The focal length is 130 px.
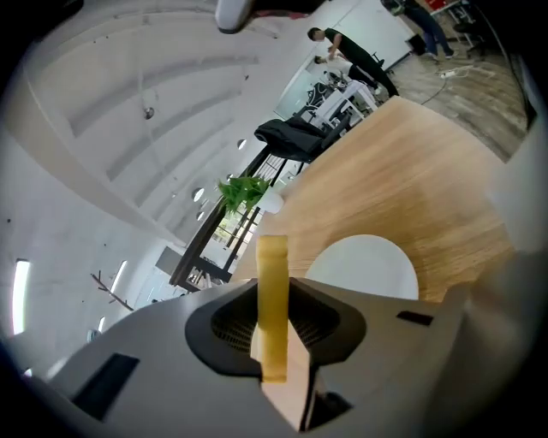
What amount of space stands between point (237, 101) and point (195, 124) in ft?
8.08

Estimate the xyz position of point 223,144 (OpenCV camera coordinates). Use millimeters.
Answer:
(-2709, -3997, 6243)

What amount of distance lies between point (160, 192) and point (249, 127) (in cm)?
532.9

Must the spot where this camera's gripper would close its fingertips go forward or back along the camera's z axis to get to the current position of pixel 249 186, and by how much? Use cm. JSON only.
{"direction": "forward", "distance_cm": 38.6}

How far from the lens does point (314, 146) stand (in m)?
0.94

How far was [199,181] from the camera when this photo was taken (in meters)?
6.15

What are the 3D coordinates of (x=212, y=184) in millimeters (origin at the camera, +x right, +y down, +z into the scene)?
(-3656, -1988, 7227)

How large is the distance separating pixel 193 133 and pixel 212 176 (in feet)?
12.39

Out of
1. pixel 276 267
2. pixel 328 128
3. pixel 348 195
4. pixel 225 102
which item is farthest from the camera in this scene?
pixel 225 102

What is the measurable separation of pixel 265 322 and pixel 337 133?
908mm

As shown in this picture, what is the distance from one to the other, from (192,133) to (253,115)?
3649 mm

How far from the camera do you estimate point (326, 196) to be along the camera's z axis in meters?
0.31

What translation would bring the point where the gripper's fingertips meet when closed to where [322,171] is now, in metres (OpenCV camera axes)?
(0.156, -0.208, 0.297)

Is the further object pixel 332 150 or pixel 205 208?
pixel 205 208

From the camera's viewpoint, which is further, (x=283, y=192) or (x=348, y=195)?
(x=283, y=192)

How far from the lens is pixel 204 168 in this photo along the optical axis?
6.12 meters

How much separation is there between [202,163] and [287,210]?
6.76 m

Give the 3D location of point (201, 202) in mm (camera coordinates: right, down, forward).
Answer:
(-4093, -857, 6777)

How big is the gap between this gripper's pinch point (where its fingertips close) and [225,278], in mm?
716

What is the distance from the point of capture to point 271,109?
5590 millimetres

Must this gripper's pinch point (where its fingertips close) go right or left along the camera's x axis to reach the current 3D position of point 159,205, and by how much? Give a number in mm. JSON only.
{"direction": "left", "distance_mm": 4540}

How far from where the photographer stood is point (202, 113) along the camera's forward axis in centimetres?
328.9

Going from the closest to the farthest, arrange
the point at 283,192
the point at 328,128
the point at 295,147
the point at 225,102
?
the point at 283,192, the point at 295,147, the point at 328,128, the point at 225,102

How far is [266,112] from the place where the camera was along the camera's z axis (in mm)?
5608

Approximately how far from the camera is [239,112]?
16.932 feet

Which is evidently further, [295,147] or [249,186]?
[295,147]

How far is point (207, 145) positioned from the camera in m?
5.03
